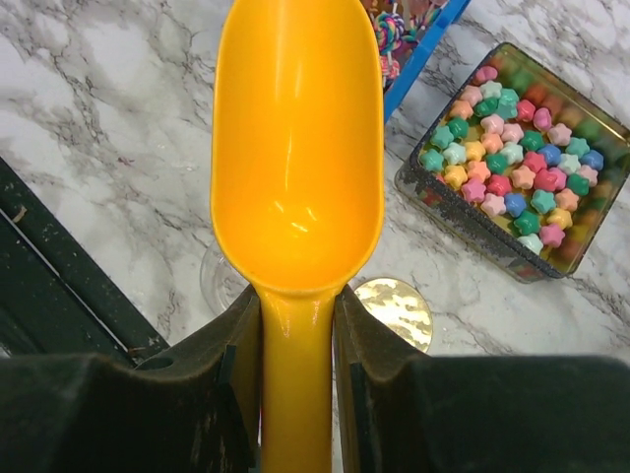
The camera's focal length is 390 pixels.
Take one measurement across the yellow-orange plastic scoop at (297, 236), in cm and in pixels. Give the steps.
True size ≈ 5.2 cm
Edge pixels: (216, 236), (378, 236)
Size in the image = 378 − 216 = 162 px
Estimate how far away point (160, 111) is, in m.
0.367
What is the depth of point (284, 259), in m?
0.128
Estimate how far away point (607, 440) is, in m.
0.029
